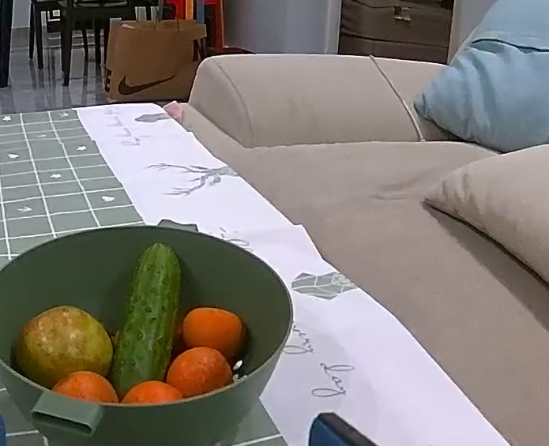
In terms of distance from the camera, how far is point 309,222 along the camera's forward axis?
26.28 inches

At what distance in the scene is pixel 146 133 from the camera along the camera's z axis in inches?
35.53

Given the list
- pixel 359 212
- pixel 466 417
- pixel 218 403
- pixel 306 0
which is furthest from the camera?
pixel 306 0

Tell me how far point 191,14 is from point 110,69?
1.690ft

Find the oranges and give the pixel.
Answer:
(200, 372)

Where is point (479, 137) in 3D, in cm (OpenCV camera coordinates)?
(37.0, -15.5, 101.1)

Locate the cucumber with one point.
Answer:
(148, 317)

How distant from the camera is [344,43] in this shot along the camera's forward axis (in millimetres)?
3427

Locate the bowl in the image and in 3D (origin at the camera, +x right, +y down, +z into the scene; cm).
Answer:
(89, 262), at (-13.6, 2.8, 42.2)

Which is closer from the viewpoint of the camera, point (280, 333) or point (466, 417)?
point (280, 333)

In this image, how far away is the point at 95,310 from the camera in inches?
16.96

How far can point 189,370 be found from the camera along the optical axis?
35.8 centimetres

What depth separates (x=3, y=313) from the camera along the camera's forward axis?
0.349 m

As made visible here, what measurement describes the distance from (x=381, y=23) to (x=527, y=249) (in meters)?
3.143

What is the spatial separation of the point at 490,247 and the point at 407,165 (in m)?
0.233

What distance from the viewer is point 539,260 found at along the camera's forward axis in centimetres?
54.7

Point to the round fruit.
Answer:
(65, 345)

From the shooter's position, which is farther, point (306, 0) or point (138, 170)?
point (306, 0)

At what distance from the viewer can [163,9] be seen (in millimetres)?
2818

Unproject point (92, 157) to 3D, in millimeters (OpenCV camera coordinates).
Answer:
(-248, -93, 790)

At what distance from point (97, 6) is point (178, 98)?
0.813m
